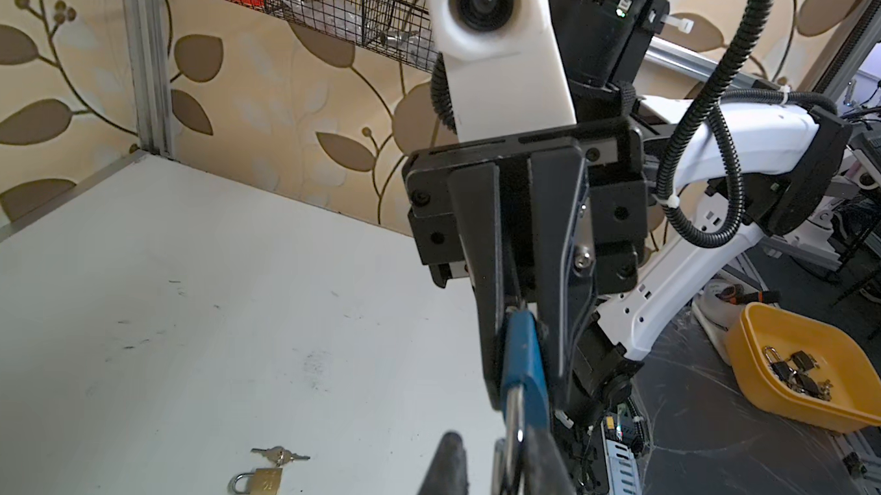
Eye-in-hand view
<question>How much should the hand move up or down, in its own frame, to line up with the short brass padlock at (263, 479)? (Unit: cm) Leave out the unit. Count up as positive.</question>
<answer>-32.1</answer>
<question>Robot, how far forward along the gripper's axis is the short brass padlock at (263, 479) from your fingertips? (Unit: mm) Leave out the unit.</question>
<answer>208</answer>
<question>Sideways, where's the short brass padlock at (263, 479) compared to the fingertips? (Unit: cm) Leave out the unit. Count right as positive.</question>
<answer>-22.5</answer>
